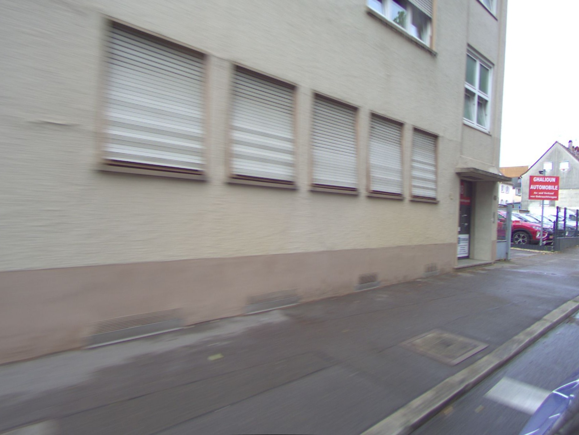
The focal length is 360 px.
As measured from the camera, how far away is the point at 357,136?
20.3ft

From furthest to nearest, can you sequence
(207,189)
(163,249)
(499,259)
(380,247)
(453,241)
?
(499,259) → (453,241) → (380,247) → (207,189) → (163,249)

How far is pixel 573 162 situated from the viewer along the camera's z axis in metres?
56.5

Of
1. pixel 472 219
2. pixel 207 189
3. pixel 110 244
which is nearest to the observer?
pixel 110 244

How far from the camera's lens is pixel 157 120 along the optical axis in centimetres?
379

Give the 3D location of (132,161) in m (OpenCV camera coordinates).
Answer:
(-1.61, -0.55, 3.61)

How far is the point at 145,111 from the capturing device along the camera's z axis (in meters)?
3.74

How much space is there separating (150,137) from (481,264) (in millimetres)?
9180

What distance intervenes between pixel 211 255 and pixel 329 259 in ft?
6.96

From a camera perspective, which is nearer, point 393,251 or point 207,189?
point 207,189

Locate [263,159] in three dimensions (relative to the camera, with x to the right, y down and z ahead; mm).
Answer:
(-350, -745, 4769)

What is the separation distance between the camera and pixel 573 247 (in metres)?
16.1

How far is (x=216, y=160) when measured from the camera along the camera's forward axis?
14.2 ft

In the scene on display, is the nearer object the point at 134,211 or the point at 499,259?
the point at 134,211

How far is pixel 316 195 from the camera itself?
550cm

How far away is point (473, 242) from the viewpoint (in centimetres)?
1063

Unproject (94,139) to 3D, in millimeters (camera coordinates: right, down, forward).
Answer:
(-1892, -726, 3408)

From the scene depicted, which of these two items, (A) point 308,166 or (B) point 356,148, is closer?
(A) point 308,166

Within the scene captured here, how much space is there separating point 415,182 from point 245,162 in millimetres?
4227

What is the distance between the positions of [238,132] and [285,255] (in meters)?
1.75

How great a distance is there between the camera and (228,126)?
4.40m

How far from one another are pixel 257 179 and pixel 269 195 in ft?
0.85

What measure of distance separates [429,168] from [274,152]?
4338 millimetres
